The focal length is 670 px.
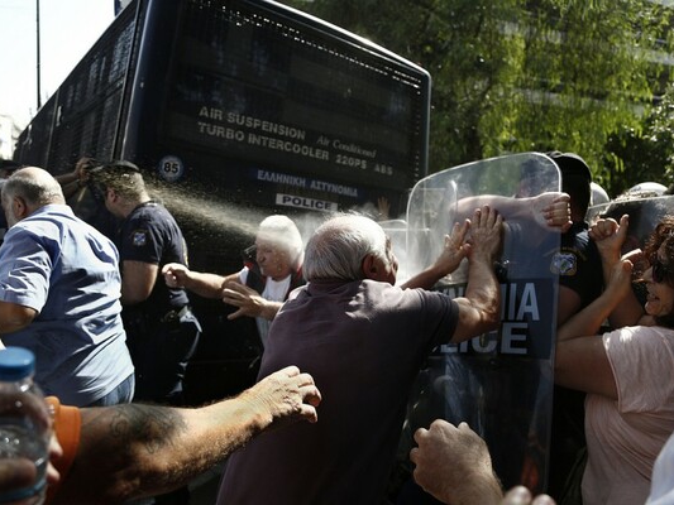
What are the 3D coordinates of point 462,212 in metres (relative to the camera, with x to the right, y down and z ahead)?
(0.47, -0.15, 2.54)

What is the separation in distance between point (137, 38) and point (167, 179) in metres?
0.86

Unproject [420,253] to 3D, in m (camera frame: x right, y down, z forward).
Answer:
(0.36, 0.00, 2.92)

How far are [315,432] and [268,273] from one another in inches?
70.3

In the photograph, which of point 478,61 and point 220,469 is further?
point 478,61

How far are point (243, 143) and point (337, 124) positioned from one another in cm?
76

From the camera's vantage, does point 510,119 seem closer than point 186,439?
No

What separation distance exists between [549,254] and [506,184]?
0.36 m

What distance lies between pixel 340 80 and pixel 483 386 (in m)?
2.86

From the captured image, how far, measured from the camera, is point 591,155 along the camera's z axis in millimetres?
11850

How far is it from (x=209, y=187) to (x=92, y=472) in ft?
9.78

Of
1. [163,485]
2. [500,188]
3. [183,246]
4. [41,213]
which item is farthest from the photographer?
[183,246]

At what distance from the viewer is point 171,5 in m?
3.84

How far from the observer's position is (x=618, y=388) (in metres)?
1.84

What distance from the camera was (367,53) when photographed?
4771mm

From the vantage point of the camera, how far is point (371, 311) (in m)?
2.08

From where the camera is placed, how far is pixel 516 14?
1085 centimetres

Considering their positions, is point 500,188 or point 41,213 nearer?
point 500,188

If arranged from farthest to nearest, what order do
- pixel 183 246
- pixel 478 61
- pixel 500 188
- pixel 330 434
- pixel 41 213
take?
1. pixel 478 61
2. pixel 183 246
3. pixel 41 213
4. pixel 500 188
5. pixel 330 434

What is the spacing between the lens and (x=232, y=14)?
160 inches

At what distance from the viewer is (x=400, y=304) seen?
2.10 metres

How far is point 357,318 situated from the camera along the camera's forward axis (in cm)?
207

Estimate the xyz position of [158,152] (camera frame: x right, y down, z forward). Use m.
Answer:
(-1.03, -0.58, 3.84)
